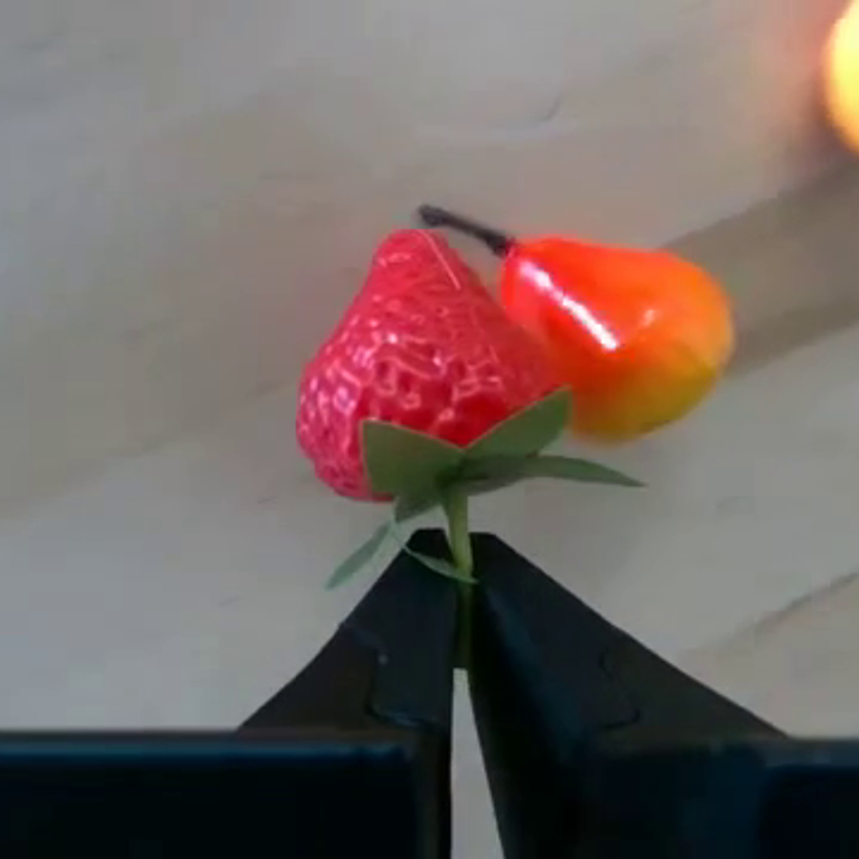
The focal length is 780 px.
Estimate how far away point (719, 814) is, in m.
0.038
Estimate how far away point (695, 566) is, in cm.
15.3
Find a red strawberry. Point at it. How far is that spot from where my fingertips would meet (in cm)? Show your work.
Where the fingertips would meet: at (448, 571), depth ≈ 11.0 cm
Red strawberry: at (428, 366), depth ≈ 9.0 cm
Forward = object depth - fingertip depth = 9.0 - 11.0 = -2.0 cm
Right of the fingertips ≈ -0.4 cm
Down from the fingertips ≈ -2.7 cm
Distance = √(forward² + right² + down²) = √((-2.0)² + (-0.4)² + (-2.7)²) = 3.4 cm
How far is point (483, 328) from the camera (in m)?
0.094
